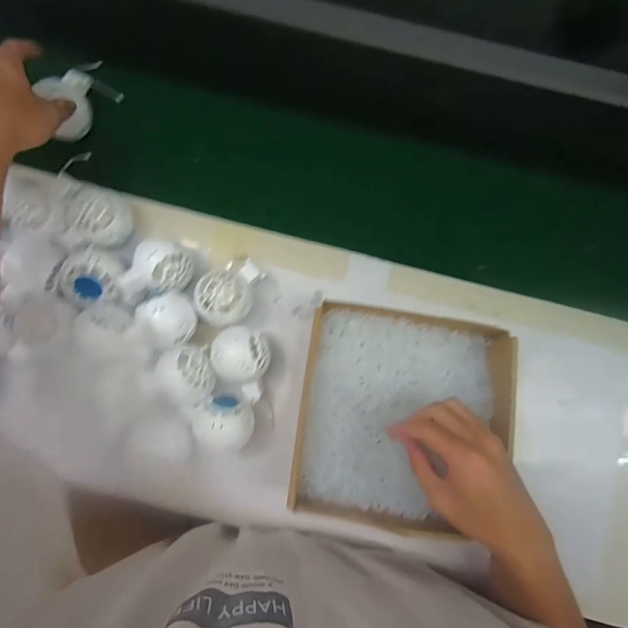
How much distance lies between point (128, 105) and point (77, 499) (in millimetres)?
502

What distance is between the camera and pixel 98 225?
1.244 feet

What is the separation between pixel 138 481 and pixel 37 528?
0.122 metres

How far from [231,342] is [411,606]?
267 millimetres

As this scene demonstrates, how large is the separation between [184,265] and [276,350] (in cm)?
14.0

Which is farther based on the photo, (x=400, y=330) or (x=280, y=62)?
(x=280, y=62)

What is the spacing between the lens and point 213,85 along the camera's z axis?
54.3 centimetres

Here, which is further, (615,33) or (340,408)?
(615,33)

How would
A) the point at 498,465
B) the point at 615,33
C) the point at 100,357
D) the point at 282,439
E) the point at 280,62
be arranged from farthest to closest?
the point at 615,33 > the point at 280,62 > the point at 282,439 > the point at 100,357 > the point at 498,465

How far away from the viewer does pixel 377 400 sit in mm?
386

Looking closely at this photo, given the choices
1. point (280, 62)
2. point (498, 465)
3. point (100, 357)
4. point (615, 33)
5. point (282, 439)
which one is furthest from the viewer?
point (615, 33)

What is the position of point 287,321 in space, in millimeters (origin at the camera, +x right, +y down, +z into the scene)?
(-32, 10, 423)

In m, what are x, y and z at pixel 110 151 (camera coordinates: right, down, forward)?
(-0.288, -0.228, 0.499)

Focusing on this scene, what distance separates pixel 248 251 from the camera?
439 millimetres

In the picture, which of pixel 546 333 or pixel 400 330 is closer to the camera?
pixel 400 330

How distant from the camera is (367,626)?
0.236 m

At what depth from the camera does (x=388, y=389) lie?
38.6 cm

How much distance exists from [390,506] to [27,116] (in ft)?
1.676

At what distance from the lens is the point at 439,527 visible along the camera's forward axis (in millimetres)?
349

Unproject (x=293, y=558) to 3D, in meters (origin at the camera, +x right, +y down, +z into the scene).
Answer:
(-0.018, 0.216, 0.306)

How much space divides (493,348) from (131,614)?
1.227 ft

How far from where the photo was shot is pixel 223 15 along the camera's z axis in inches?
19.94

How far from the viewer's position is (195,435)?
0.357m
